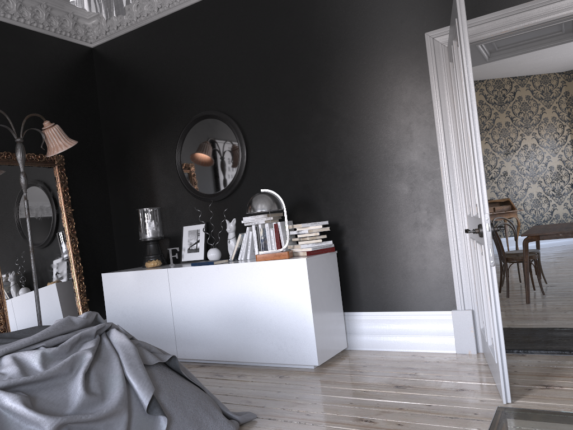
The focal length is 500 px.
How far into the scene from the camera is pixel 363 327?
4.31 m

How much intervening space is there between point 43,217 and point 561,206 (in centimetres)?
1067

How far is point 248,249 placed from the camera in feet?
14.8

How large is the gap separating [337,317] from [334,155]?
4.62 ft

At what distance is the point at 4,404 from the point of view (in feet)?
6.57

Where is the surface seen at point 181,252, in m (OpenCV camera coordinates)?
(-1.12, 0.29, 5.25)

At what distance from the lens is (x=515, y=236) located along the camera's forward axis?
6.75 m

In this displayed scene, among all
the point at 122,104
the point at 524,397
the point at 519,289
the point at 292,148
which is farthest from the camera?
the point at 519,289

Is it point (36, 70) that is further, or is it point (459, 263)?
point (36, 70)

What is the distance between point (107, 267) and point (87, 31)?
9.09 ft

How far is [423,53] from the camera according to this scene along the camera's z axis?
3941mm

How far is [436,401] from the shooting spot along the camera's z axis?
2.97 meters

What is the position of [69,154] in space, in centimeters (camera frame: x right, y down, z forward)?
(-241, -78, 551)

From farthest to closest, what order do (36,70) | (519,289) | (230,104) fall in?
1. (519,289)
2. (36,70)
3. (230,104)

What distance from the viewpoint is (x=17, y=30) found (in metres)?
5.13

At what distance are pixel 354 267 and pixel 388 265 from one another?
1.01 feet

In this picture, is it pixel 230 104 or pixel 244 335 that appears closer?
pixel 244 335

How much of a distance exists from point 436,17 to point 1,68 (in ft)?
13.6

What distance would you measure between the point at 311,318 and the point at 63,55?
4141 millimetres

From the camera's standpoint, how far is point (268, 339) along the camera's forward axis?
13.3 feet

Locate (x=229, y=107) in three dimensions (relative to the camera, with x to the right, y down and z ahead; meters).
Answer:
(-0.57, -1.17, 4.94)

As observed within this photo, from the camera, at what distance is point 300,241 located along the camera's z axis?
4219mm
